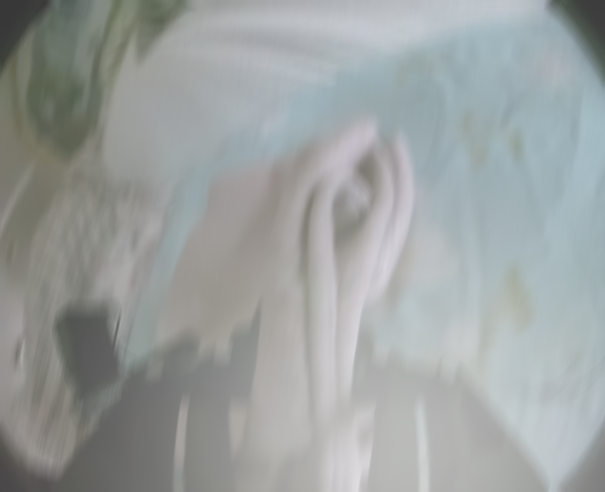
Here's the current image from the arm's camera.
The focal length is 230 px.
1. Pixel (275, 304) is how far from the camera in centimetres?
8.0 cm
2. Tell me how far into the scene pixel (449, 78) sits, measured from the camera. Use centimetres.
13.8 cm
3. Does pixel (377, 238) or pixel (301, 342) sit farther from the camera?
pixel (377, 238)
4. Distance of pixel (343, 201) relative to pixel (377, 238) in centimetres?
2.2 cm
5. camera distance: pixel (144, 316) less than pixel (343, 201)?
no
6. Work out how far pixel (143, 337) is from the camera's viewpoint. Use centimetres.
44.9 cm
